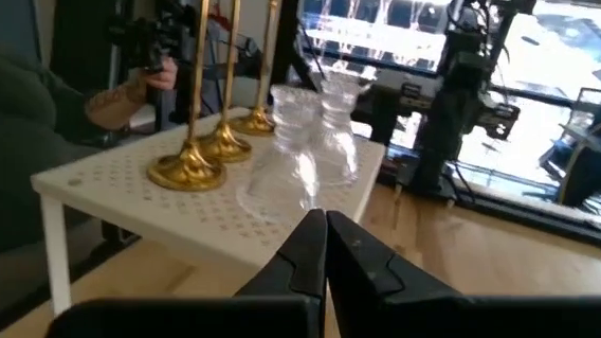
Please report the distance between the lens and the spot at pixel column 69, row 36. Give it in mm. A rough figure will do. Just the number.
1079
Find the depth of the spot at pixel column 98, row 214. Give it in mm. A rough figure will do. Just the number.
237
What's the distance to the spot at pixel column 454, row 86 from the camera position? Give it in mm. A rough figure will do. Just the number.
544
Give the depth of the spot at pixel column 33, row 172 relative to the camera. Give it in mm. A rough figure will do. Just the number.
554
